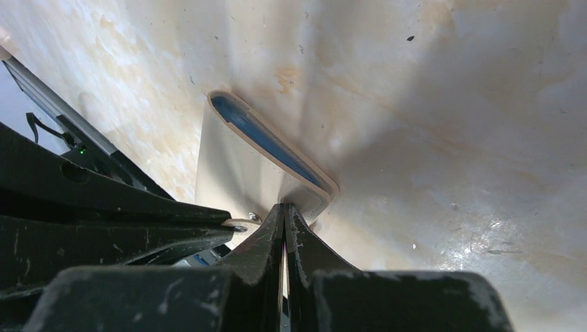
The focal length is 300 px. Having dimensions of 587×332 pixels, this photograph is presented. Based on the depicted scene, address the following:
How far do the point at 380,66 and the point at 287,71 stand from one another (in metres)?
0.039

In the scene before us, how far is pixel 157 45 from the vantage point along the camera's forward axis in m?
0.169

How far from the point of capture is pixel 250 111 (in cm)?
14.3

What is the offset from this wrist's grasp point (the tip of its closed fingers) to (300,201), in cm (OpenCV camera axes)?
(0.7, -0.5, -1.0)

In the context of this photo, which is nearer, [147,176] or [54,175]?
[54,175]

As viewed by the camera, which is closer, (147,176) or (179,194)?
(179,194)

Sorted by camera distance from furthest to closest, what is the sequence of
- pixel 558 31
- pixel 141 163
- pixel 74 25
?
pixel 141 163
pixel 74 25
pixel 558 31

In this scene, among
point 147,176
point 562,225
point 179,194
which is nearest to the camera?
point 562,225

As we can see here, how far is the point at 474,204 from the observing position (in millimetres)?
97

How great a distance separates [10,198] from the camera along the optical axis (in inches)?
3.12

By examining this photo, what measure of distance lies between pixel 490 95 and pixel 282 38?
7.1 centimetres

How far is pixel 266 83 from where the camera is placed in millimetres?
129

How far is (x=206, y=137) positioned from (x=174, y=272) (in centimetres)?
13.4

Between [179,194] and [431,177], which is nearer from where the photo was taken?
[431,177]

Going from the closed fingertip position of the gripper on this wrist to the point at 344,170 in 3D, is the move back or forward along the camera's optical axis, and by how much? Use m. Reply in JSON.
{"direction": "back", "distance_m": 0.022}

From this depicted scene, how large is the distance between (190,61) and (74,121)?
1.233 feet

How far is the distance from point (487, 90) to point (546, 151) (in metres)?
0.021

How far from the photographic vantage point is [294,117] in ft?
0.423

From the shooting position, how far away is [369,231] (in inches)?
5.45

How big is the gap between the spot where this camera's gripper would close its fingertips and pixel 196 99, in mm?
83

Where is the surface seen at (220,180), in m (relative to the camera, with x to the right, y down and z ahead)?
(-0.042, 0.007, 0.172)

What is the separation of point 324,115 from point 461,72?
5.1 centimetres

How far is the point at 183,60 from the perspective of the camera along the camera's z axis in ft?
0.527

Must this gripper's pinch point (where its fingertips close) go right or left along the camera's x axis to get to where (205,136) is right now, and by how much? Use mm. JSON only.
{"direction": "left", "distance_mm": 43}

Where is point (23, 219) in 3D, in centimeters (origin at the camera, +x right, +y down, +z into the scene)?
(-7.2, 1.4, 7.8)

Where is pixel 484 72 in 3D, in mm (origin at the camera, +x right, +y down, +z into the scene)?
(48, -24, 75)

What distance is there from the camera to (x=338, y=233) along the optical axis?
0.512ft
